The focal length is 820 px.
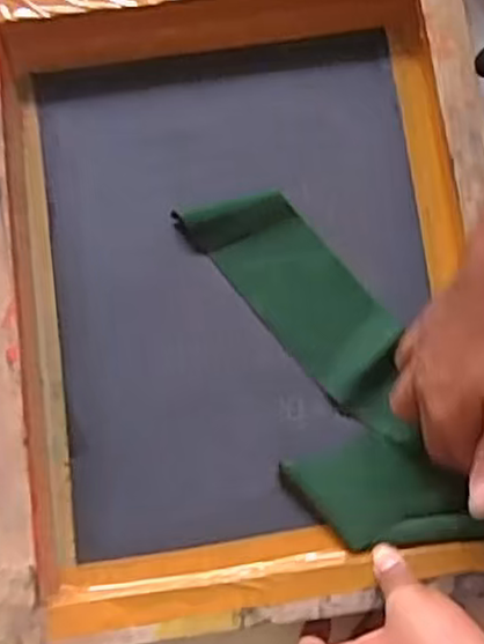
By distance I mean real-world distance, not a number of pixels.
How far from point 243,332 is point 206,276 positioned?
47 mm

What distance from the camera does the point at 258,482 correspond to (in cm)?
55.7

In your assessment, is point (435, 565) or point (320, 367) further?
point (320, 367)

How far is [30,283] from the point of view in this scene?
57.1cm

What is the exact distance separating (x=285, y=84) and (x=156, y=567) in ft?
1.15

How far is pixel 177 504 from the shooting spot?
55.9 centimetres

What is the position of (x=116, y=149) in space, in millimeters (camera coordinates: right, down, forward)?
(-88, -122, 600)

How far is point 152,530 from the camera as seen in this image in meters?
0.56

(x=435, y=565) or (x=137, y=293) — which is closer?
(x=435, y=565)

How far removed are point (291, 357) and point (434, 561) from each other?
167 millimetres

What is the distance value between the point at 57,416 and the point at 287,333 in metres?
0.17

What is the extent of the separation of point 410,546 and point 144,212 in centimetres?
29.6

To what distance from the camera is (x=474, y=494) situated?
0.45 meters

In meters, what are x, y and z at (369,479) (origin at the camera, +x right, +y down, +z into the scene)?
(0.086, 0.106, 0.539)

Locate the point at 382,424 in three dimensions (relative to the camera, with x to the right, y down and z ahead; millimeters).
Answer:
(96, 70, 548)

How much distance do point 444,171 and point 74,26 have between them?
282 mm

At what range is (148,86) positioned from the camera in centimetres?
60.5

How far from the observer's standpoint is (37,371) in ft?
1.85

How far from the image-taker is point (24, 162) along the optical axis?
59.0cm

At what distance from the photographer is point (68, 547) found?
0.55 m
